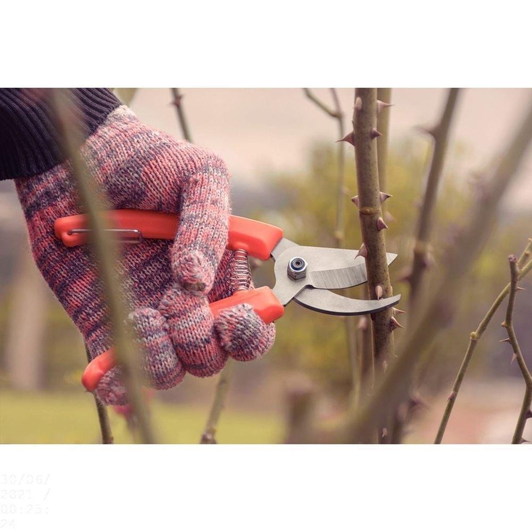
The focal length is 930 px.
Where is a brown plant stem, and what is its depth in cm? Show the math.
Pixel: (105, 262)
Edge pixels: (59, 89), (150, 442)
Size in pixels = √((150 − 59)² + (442 − 89)²) = 365 px
Actual size ≈ 14.8 cm
Depth = focal length × actual size ÷ size in pixels = 930 × 14.8 ÷ 365 = 37.7 cm
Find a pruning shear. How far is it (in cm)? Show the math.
Pixel: (259, 243)
Edge pixels: (57, 235), (400, 297)
Size in pixels = √((400 − 57)² + (297 − 235)²) = 349 px
Actual size ≈ 20.3 cm
Depth = focal length × actual size ÷ size in pixels = 930 × 20.3 ÷ 349 = 54.1 cm
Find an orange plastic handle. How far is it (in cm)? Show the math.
Pixel: (168, 226)
Edge pixels: (55, 223), (282, 237)
Size in pixels = √((282 − 55)² + (237 − 223)²) = 227 px
Actual size ≈ 13.2 cm
Depth = focal length × actual size ÷ size in pixels = 930 × 13.2 ÷ 227 = 54.1 cm
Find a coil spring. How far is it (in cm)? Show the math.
Pixel: (240, 271)
Edge pixels: (239, 289), (241, 249)
Size in pixels = √((241 − 239)² + (289 − 249)²) = 40 px
Actual size ≈ 2.3 cm
Depth = focal length × actual size ÷ size in pixels = 930 × 2.3 ÷ 40 = 53.5 cm
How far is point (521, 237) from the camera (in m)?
0.681
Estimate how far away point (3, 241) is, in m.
0.699
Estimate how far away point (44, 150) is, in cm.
53.8
